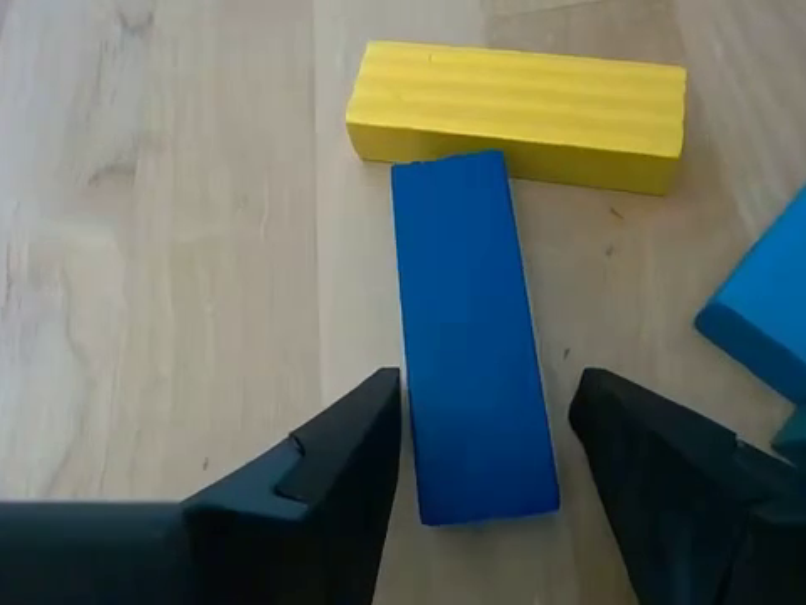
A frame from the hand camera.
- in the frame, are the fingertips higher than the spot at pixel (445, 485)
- yes
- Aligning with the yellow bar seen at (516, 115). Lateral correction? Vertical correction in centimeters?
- right: 0.4 centimeters, up: 5.4 centimeters
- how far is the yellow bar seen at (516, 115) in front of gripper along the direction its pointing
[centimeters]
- 1.5 centimeters
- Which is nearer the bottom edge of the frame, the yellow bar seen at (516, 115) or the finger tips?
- the finger tips
